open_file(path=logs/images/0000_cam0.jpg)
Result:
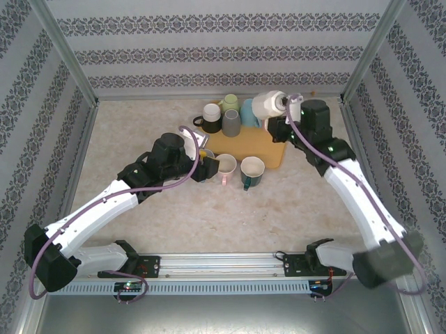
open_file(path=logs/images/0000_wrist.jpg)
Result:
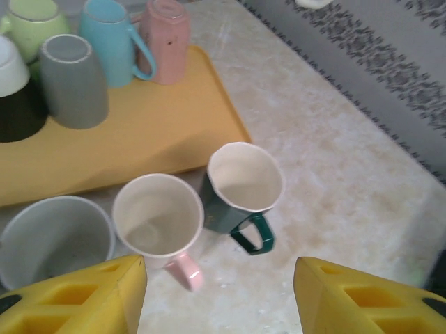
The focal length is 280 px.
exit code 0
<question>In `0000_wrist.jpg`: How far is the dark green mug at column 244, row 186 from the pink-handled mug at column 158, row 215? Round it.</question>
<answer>Just about 0.11 m.</answer>
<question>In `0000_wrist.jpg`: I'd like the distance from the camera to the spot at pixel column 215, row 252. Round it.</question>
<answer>Approximately 0.35 m.</answer>
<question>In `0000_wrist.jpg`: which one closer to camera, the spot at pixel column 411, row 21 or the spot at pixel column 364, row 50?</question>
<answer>The spot at pixel column 411, row 21, it seems.</answer>
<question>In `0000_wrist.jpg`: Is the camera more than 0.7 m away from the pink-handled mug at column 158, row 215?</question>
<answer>No</answer>
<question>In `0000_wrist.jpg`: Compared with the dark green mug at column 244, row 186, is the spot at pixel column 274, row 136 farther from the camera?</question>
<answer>Yes</answer>
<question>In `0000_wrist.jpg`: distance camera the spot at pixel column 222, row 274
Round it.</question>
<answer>Its depth is about 0.34 m.</answer>
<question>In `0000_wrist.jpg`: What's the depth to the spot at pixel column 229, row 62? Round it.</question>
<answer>I'd estimate 0.56 m.</answer>
